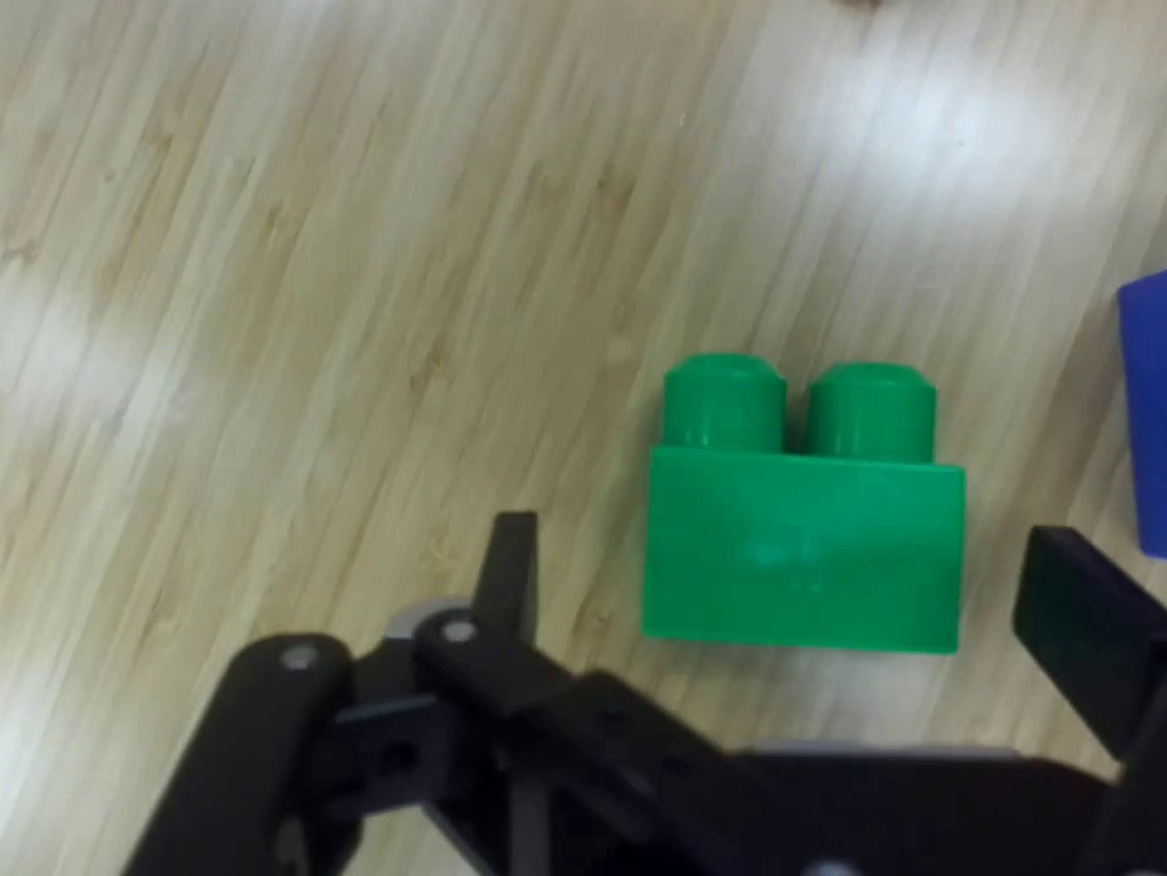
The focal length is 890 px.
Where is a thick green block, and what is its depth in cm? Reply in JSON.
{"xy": [805, 545], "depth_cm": 17.2}
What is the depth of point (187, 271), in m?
0.21
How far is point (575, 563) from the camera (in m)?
0.21
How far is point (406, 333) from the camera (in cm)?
20.8
